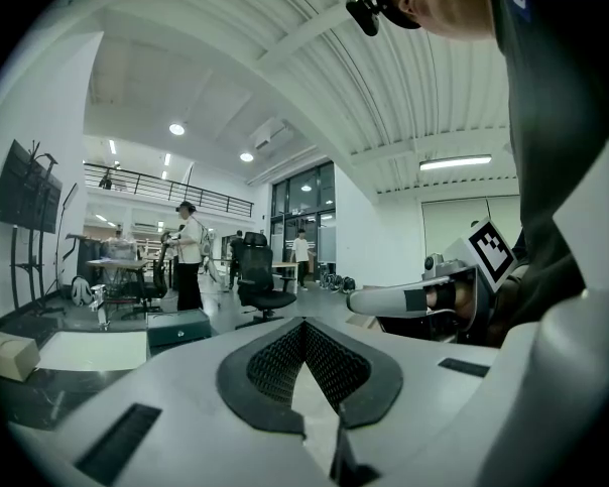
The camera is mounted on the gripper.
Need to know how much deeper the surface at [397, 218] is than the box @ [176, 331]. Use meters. Close to 3.08 metres.
